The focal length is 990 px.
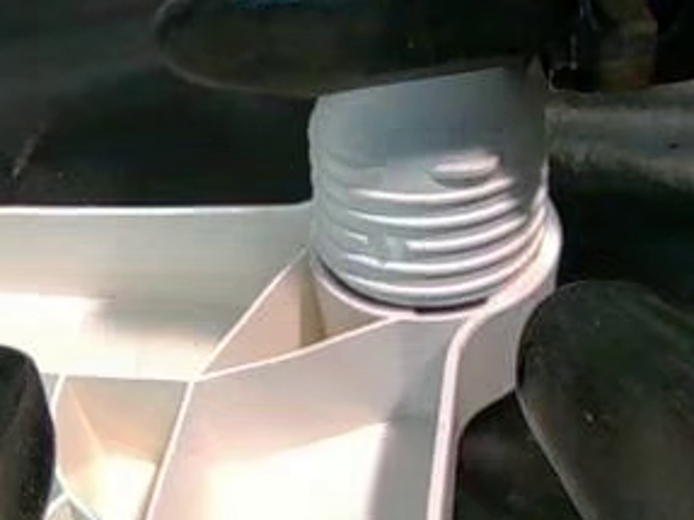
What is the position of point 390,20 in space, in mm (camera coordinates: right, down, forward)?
(7, -39, 163)

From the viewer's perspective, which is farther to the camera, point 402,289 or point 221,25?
point 402,289

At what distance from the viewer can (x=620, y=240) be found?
0.26m

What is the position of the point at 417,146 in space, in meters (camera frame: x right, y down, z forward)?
(0.013, -0.022, 0.198)

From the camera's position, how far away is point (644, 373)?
0.09 meters

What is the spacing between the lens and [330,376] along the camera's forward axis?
0.711 ft

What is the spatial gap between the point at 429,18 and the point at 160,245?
0.348ft

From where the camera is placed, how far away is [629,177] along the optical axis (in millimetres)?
276

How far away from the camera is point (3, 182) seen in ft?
0.98

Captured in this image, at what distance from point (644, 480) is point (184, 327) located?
176mm

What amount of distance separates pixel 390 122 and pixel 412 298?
4.3cm

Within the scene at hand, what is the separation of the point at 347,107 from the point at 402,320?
0.05 meters

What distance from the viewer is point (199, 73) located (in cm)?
17.6

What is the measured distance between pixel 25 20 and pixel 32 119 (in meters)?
0.06

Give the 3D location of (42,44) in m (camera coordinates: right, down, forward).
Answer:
(-0.109, -0.077, 0.339)

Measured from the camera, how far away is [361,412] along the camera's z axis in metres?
0.22

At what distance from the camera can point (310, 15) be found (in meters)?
0.16

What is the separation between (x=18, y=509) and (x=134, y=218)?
15.6 cm

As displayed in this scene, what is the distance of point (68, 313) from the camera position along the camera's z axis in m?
0.25
